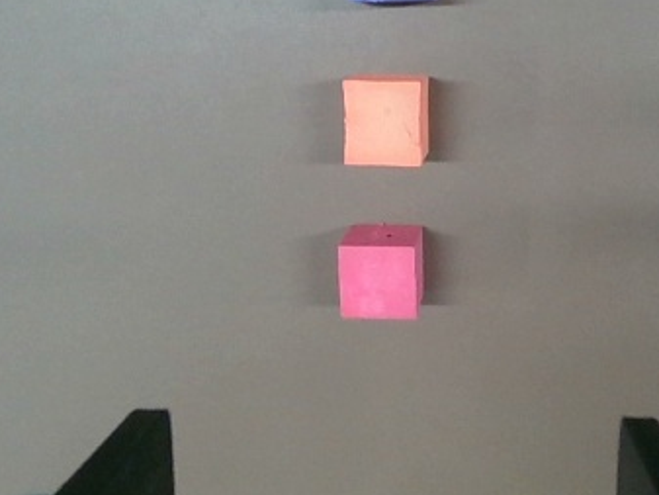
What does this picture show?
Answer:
It shows a gripper's view of a light orange cube and a pink cube on a plain surface, with a bit of something blue at the top edge.
Tell me the distance between the camera and the pinkish-red cube at (380, 272).
Answer:
0.581 m
Give your best guess for how wide the pinkish-red cube at (380, 272) is.
Answer:
0.065 m
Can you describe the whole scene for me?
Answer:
Two cubes, one light orange and one pink, sit on a plain grey surface, with the orange one above the pink one in the view. Part of a blue object peeks in at the top edge. The dark fingers of a gripper show in the two bottom corners.
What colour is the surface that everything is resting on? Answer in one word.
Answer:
Grey
For a two-finger grasp, how wide is the orange block at (388, 120)?
Answer:
0.062 m
